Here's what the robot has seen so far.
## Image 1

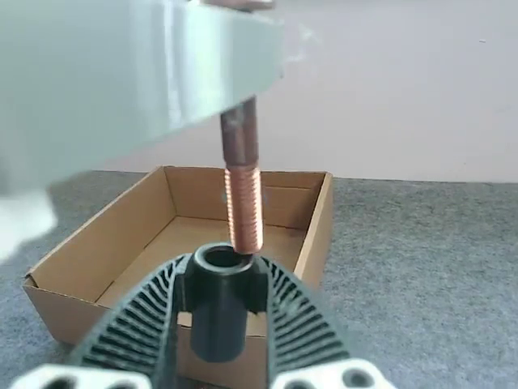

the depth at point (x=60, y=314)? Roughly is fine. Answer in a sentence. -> Point (x=60, y=314) sits 25 cm from the camera.
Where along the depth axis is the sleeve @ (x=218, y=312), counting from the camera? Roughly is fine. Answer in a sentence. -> The sleeve @ (x=218, y=312) appears at a camera distance of 11 cm.
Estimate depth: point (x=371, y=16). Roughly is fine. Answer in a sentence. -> From the viewpoint of this photo, point (x=371, y=16) is 36 cm away.
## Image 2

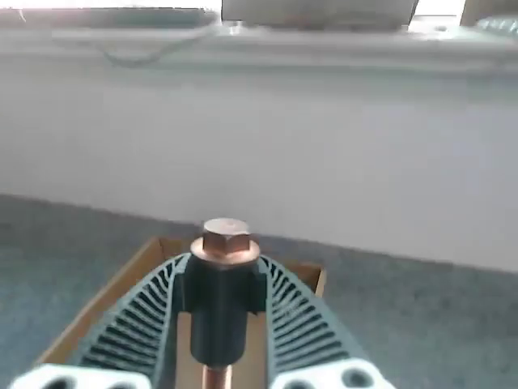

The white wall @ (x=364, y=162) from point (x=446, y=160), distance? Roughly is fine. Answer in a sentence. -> distance from the white wall @ (x=364, y=162) to point (x=446, y=160) is roughly 8 cm
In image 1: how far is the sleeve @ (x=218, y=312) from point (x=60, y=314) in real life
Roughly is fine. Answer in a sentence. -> From point (x=60, y=314) to the sleeve @ (x=218, y=312) it is 19 cm.
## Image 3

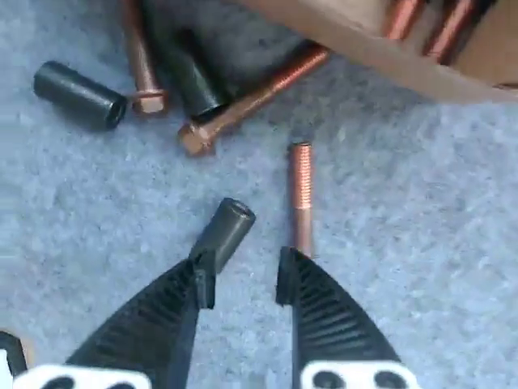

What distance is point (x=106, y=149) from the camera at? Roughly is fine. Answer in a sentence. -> Point (x=106, y=149) sits 18 cm from the camera.
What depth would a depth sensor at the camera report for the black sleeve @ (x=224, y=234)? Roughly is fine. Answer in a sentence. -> The depth of the black sleeve @ (x=224, y=234) is 17 cm.
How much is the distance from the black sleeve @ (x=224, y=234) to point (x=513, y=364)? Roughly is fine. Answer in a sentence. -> The Euclidean distance from the black sleeve @ (x=224, y=234) to point (x=513, y=364) measures 16 cm.
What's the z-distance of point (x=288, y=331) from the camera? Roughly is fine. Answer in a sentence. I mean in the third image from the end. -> Point (x=288, y=331) has a depth from the camera of 9 cm.
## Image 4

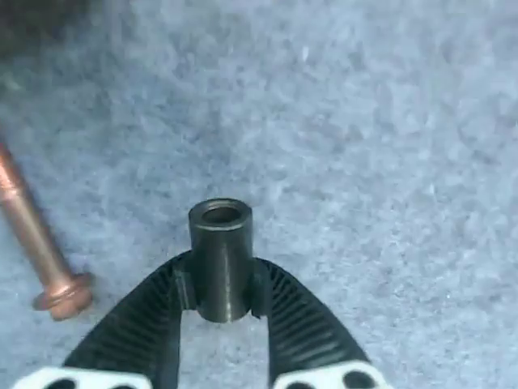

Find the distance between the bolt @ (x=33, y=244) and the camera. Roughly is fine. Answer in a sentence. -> The camera sees the bolt @ (x=33, y=244) at a depth of 12 cm.
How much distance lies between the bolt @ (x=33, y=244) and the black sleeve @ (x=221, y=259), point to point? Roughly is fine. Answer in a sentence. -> The black sleeve @ (x=221, y=259) lies at a distance from the bolt @ (x=33, y=244) of about 7 cm.
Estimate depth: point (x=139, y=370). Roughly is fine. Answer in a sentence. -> The estimated depth of point (x=139, y=370) from the camera is 8 cm.
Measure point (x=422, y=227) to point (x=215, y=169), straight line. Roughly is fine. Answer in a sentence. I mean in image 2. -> The distance of point (x=422, y=227) from point (x=215, y=169) is about 25 cm.
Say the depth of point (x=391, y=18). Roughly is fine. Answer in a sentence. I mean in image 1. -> Point (x=391, y=18) appears at a camera distance of 36 cm.
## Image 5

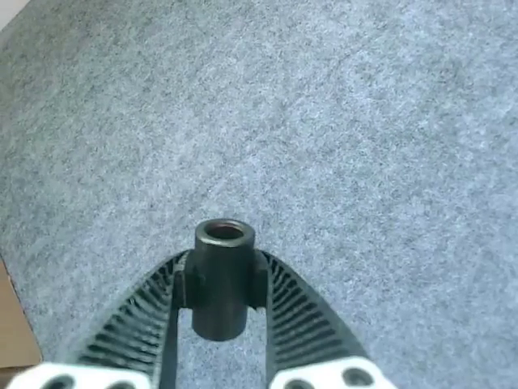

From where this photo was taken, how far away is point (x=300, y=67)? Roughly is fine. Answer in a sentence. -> Looking through the camera, point (x=300, y=67) is about 22 cm away.
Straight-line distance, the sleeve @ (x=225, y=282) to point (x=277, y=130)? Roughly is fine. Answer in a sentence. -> In the real scene, the sleeve @ (x=225, y=282) and point (x=277, y=130) are separated by 12 cm, point to point.
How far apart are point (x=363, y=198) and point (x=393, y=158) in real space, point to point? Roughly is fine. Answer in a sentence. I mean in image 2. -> The real-world distance between point (x=363, y=198) and point (x=393, y=158) is approximately 6 cm.
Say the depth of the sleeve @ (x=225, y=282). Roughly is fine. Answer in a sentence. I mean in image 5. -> From where the picture was taken, the sleeve @ (x=225, y=282) is about 11 cm away.
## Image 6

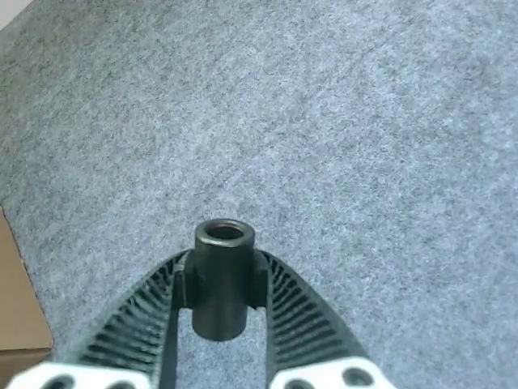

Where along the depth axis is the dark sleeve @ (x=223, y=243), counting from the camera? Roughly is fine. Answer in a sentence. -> Relative to the camera, the dark sleeve @ (x=223, y=243) sits at a depth of 11 cm.
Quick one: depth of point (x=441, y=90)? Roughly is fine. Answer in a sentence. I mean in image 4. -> Along the camera's viewing axis, point (x=441, y=90) is 11 cm out.
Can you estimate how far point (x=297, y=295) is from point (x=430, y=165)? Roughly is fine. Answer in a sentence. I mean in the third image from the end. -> Going straight from point (x=430, y=165) to point (x=297, y=295) covers 6 cm.
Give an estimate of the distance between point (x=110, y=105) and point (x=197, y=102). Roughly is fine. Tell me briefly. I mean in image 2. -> Straight-line distance, point (x=110, y=105) to point (x=197, y=102): 11 cm.
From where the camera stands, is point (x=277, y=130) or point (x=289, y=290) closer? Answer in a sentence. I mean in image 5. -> Out of point (x=277, y=130) and point (x=289, y=290), closest to the camera is point (x=289, y=290).
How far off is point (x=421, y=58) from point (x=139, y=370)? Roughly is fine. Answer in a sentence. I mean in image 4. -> Between point (x=139, y=370) and point (x=421, y=58), the distance is 11 cm.
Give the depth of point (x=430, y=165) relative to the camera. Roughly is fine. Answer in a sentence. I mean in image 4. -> Point (x=430, y=165) appears at a camera distance of 12 cm.
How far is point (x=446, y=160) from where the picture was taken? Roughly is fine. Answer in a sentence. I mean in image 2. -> Along the camera's viewing axis, point (x=446, y=160) is 37 cm out.
